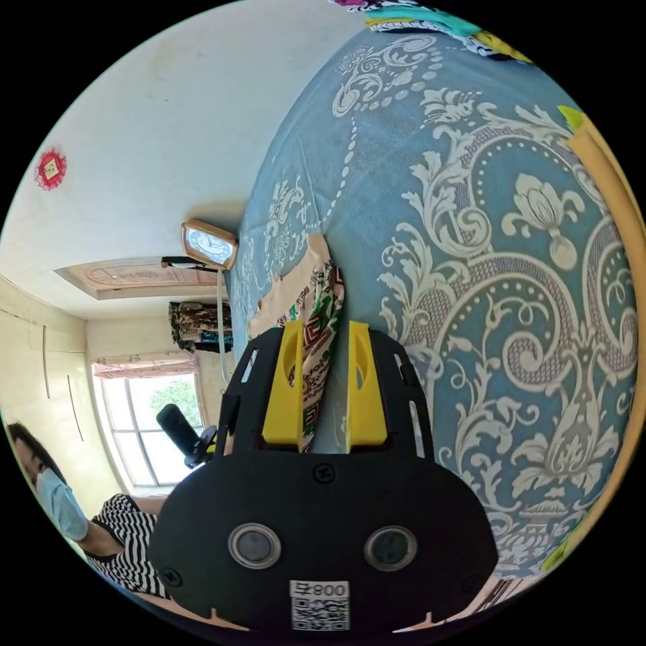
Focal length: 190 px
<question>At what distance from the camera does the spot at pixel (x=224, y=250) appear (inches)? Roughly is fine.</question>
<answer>about 44 inches</answer>
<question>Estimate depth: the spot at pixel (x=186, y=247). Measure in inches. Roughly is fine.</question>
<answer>about 42 inches</answer>
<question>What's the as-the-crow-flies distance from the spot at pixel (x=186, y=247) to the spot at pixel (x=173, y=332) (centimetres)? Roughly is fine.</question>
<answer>about 189 centimetres</answer>
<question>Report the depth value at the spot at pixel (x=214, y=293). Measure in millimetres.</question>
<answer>about 2370 millimetres</answer>
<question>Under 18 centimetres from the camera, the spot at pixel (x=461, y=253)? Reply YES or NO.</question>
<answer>YES</answer>
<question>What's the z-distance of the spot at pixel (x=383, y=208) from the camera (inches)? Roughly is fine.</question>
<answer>about 7 inches</answer>
